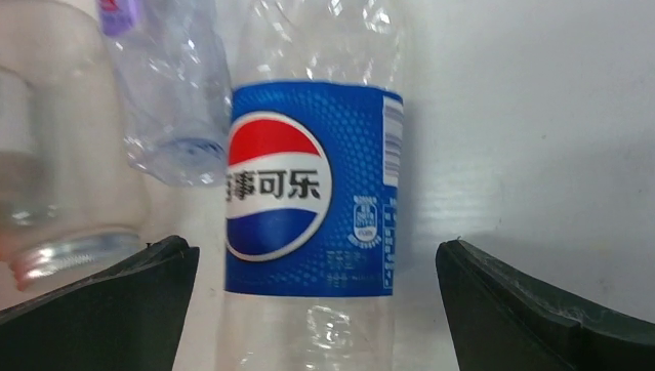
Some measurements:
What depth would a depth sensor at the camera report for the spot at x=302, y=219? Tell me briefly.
Estimated at 14.5 centimeters.
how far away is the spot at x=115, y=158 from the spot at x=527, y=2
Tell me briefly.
21.5 centimeters
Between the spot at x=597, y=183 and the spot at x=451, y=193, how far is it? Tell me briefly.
Looks like 5.2 centimeters.
